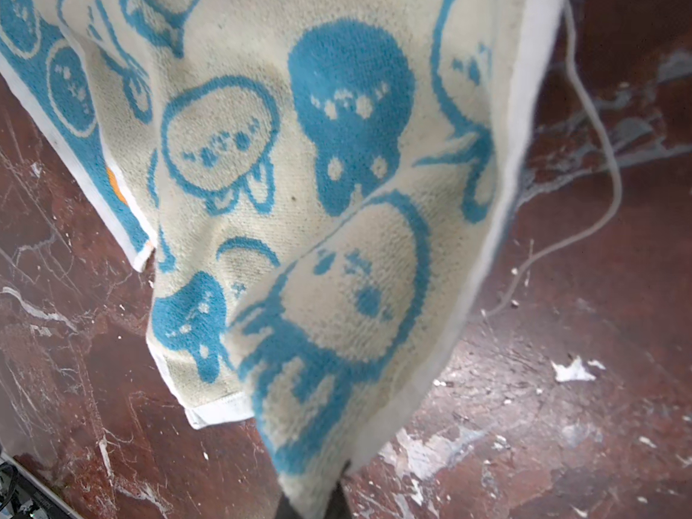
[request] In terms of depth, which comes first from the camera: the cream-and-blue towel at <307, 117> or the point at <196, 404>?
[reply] The cream-and-blue towel at <307, 117>.
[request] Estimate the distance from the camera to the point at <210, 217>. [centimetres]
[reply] 19 centimeters.
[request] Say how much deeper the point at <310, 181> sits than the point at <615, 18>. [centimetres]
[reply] 4 centimeters.
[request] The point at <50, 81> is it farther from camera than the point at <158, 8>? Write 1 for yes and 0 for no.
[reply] 1
